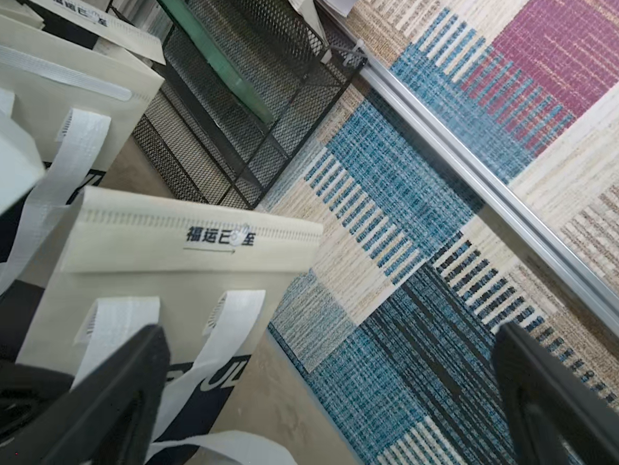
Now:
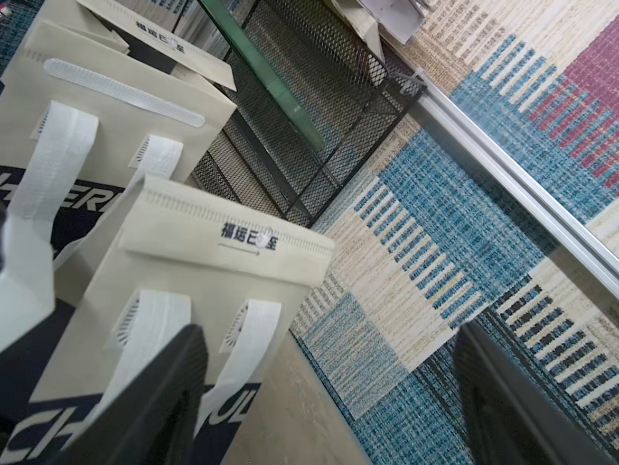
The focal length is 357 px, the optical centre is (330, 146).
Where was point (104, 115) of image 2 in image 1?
[21, 90]
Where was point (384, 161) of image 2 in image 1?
[331, 132]
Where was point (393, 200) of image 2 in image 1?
[340, 169]
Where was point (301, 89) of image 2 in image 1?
[249, 62]
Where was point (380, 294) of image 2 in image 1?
[330, 257]
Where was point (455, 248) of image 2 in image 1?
[397, 211]
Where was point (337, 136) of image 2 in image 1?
[286, 108]
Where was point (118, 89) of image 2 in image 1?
[33, 63]
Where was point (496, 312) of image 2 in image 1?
[432, 266]
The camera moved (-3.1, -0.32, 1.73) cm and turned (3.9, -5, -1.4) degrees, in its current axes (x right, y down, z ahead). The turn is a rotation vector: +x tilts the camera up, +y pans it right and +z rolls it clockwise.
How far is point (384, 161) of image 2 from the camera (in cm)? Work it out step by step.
Match in image 1: (331, 132)
Lens distortion: small
With the camera's turn undone = (331, 132) rotated by (-3.9, 5, 1.4) degrees = (362, 157)
Parallax in x = 362 - 384 = -22 px
Pixels from centre = 362 - 330 = 32 px
Depth = (focal length * move right - pixels from centre * move ahead) / parallax = (357 * (-3.1) - 32 * 1.73) / (-22) = (-1106.7 - 55.36) / (-22) = -1162.06 / (-22) = 52.8 cm
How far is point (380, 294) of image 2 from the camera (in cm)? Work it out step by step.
Match in image 1: (330, 257)
Lens distortion: small, but non-square pixels can throw off triangulation
Estimated depth: about 52.0 cm
